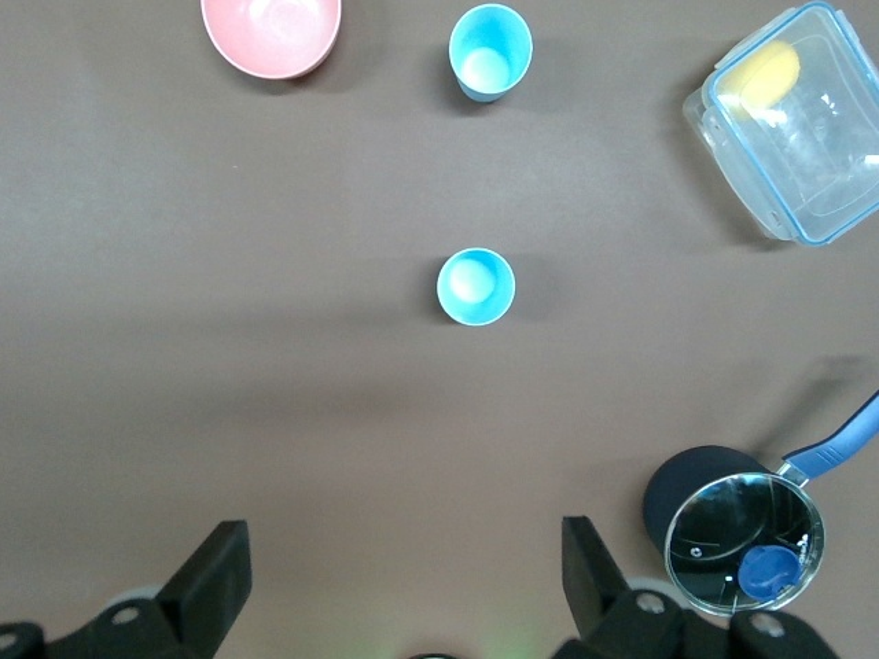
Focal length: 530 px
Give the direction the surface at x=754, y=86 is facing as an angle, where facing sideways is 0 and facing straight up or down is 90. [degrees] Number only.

82

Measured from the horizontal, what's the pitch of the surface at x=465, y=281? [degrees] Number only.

9

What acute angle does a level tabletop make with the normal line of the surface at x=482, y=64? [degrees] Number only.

87

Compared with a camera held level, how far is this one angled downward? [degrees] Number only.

80

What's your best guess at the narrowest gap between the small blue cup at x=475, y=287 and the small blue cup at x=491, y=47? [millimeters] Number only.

143

